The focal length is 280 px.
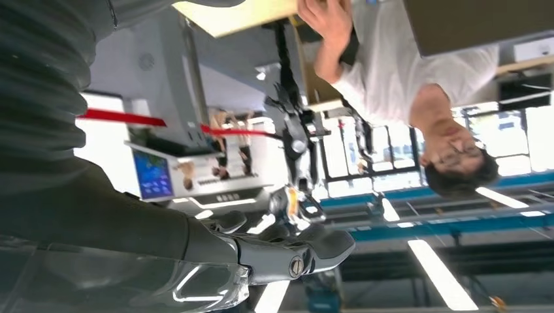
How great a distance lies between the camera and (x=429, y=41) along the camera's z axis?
329mm

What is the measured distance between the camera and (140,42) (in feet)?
4.657

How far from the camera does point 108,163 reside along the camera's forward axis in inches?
129.67

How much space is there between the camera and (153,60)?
1413 millimetres

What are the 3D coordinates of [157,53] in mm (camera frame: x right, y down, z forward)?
(-595, -537, 1405)

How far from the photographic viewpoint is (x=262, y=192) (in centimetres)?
781.3

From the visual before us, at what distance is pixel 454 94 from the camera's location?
35.38 inches

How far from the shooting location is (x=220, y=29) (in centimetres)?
69.1

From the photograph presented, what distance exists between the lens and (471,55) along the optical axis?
84.9 cm

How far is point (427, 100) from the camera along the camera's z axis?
0.900 metres
